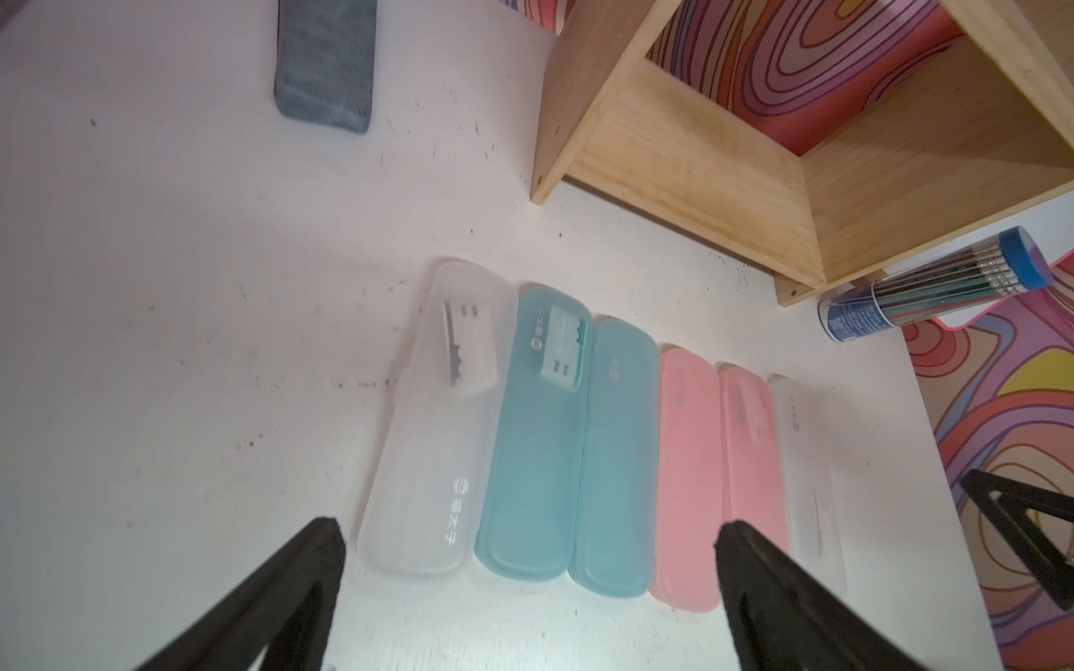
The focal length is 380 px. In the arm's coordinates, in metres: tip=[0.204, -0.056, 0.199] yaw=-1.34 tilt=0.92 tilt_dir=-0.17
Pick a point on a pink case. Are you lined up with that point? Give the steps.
Pink case: pixel (691, 406)
Spot straight below the gripper: (416, 502)
Error right in the picture ≈ 0.267 m
Error up in the picture ≈ 0.077 m
Picture right, in the arm's axes = (cos(yaw), sin(yaw)) = (cos(-1.34), sin(-1.34)) = (0.229, -0.973)
Picture up, in the arm's axes = (-sin(yaw), cos(yaw)) = (0.973, 0.229)
Move = error right × picture right + error up × picture up = 0.267 × (0.229, -0.973) + 0.077 × (0.973, 0.229) = (0.136, -0.242) m
Target = tip + move = (0.204, -0.056) + (0.136, -0.242) = (0.340, -0.298) m
Length of the move = √(0.136² + (-0.242)²) = 0.278 m
Lined up (within 0.02 m)? 0.278 ≥ 0.02, so no
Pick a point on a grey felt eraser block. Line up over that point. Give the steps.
Grey felt eraser block: pixel (326, 29)
Spot straight below the gripper: (416, 502)
Error right in the picture ≈ -0.108 m
Error up in the picture ≈ 0.337 m
Picture right, in the arm's axes = (cos(yaw), sin(yaw)) = (cos(-1.34), sin(-1.34)) = (0.229, -0.973)
Picture up, in the arm's axes = (-sin(yaw), cos(yaw)) = (0.973, 0.229)
Move = error right × picture right + error up × picture up = -0.108 × (0.229, -0.973) + 0.337 × (0.973, 0.229) = (0.303, 0.182) m
Target = tip + move = (0.204, -0.056) + (0.303, 0.182) = (0.507, 0.126) m
Length of the move = √(0.303² + 0.182²) = 0.353 m
Lined up before moving (within 0.02 m)? 0.353 ≥ 0.02, so no
